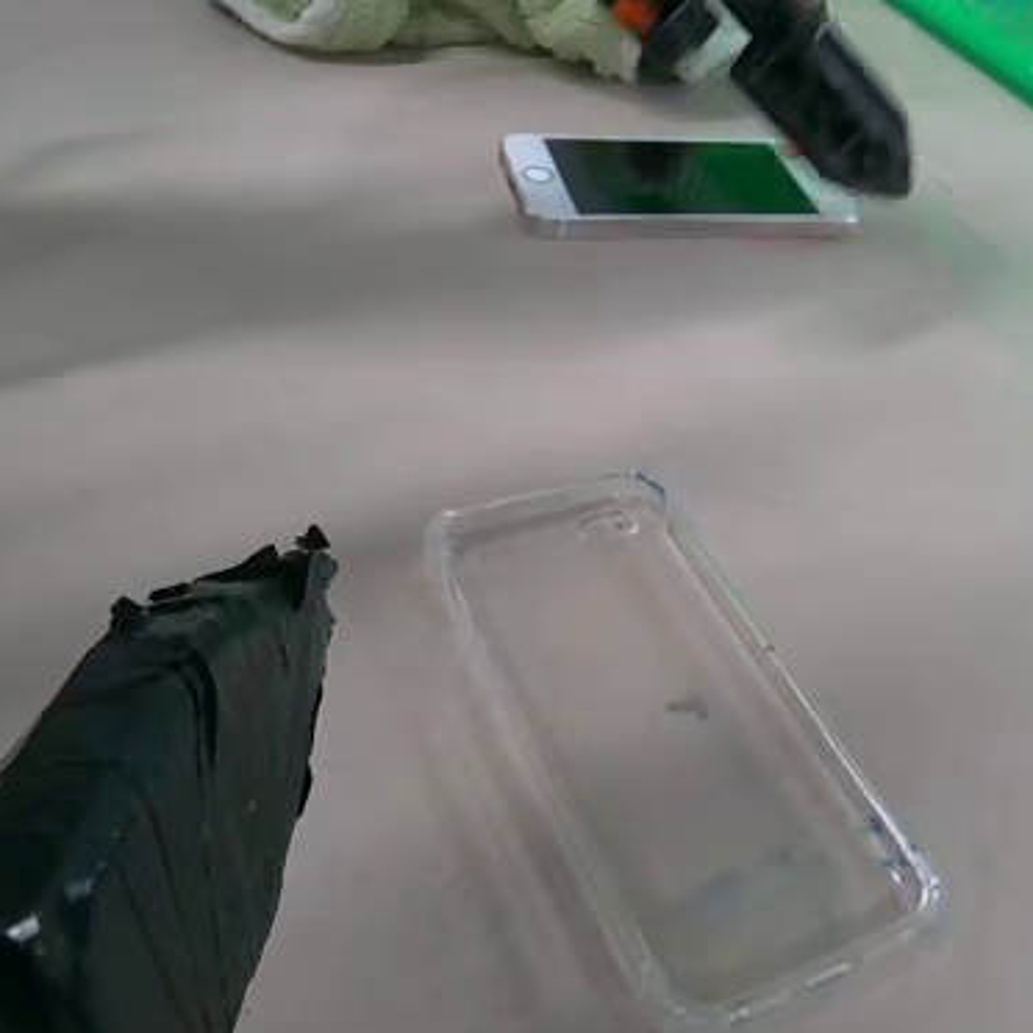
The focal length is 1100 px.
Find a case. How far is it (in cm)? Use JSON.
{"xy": [684, 748], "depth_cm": 21.6}
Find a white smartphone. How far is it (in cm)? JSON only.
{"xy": [678, 179], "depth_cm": 36.2}
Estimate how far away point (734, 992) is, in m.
0.18
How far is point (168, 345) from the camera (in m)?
0.27
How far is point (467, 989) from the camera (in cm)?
17.5
